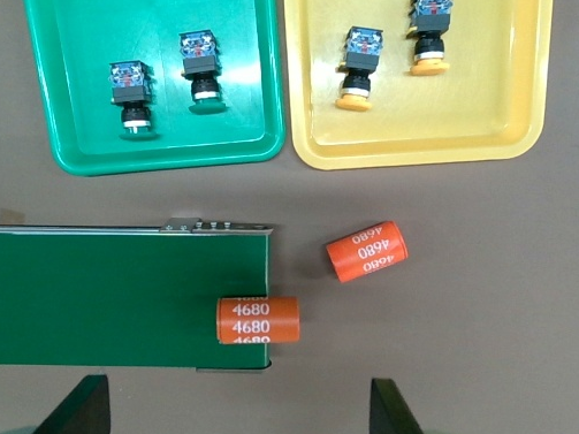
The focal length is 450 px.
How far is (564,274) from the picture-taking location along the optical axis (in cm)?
54.0

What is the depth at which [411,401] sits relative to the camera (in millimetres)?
571

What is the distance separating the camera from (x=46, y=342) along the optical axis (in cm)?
46.5

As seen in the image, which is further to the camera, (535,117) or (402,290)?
(402,290)

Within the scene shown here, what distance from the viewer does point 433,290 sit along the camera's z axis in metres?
0.540

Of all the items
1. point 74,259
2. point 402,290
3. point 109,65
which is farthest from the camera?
point 402,290

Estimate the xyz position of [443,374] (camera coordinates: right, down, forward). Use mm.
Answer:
(195, 200, 564)

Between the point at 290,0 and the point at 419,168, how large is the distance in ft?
0.740

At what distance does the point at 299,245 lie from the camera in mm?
525

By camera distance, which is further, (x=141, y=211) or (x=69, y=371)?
(x=69, y=371)

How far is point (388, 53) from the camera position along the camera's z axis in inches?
19.02

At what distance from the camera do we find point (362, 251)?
48.7 cm

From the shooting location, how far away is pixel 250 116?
49.2cm

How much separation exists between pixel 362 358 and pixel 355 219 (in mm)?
179

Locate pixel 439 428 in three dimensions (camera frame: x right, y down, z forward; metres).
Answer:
(0.196, 0.278, 0.580)

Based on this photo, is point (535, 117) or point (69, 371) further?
point (69, 371)

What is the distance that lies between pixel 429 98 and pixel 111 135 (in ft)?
1.164

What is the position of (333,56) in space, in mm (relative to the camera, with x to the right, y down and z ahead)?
(46, -171, 482)

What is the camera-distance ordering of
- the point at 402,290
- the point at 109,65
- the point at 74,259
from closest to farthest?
the point at 74,259
the point at 109,65
the point at 402,290

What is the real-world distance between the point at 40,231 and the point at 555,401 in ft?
2.132

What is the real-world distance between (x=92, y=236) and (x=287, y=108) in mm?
243

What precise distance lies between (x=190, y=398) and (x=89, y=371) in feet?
0.439

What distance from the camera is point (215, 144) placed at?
49.6 centimetres
